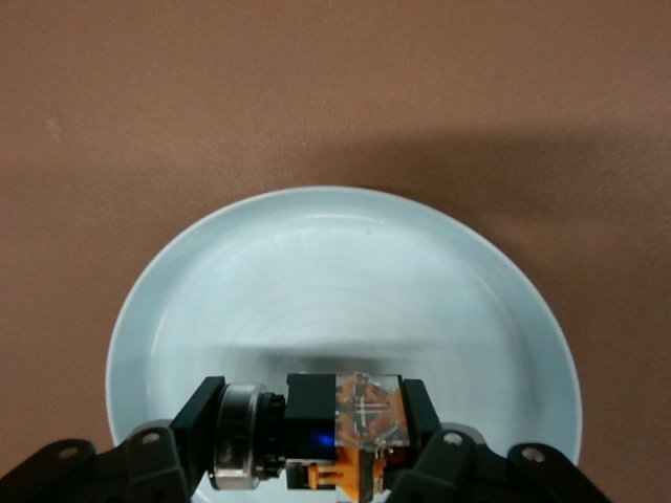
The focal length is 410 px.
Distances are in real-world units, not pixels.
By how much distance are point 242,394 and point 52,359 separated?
0.379ft

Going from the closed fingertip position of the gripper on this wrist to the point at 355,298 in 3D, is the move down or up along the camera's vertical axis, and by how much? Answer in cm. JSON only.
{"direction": "up", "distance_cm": 4.6}

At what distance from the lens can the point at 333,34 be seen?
147 mm

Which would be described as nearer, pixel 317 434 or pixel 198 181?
pixel 317 434

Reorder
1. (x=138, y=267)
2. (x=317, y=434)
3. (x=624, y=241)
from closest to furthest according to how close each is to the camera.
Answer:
(x=317, y=434) → (x=624, y=241) → (x=138, y=267)

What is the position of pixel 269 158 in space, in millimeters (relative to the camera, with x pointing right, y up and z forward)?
(-27, 38, 159)

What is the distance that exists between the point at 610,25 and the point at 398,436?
153mm

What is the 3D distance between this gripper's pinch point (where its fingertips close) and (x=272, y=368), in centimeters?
2.5

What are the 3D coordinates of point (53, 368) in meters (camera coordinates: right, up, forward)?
(-0.135, -0.053, 0.190)

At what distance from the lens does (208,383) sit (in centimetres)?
14.8

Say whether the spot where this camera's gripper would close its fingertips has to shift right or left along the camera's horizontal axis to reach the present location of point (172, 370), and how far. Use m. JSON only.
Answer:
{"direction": "left", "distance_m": 0.062}

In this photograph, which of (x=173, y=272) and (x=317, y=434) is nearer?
(x=317, y=434)

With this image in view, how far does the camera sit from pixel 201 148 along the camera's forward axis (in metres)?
0.161

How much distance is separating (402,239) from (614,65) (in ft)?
0.308

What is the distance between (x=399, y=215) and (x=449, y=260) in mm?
26

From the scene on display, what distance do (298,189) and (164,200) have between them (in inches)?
2.52

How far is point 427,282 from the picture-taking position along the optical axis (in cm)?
15.5

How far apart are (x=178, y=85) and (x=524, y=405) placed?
18.5 centimetres

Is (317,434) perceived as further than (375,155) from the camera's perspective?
No

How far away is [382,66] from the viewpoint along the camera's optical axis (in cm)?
14.8

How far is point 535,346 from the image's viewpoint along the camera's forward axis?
0.490 ft

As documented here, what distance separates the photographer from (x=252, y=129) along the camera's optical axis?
6.20 inches

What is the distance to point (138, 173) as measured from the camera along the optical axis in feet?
0.546

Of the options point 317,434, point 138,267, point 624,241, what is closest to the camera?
point 317,434

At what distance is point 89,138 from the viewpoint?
0.166 meters

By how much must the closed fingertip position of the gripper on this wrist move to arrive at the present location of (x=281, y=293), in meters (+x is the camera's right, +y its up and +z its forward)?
(-0.013, 0.047, 0.001)

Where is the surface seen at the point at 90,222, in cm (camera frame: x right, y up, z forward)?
(-10.7, 1.4, 17.3)
